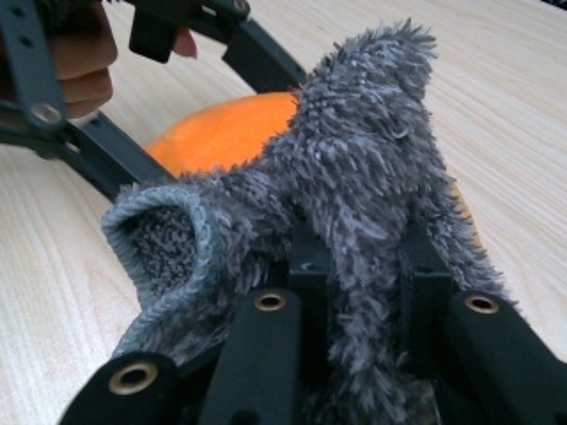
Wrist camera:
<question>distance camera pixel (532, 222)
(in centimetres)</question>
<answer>Approximately 22.4 cm</answer>
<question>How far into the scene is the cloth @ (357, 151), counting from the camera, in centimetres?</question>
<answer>Approximately 8.0 cm</answer>
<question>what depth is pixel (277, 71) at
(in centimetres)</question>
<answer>Approximately 16.3 cm</answer>
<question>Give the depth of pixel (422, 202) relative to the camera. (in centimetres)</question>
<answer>Approximately 9.1 cm</answer>
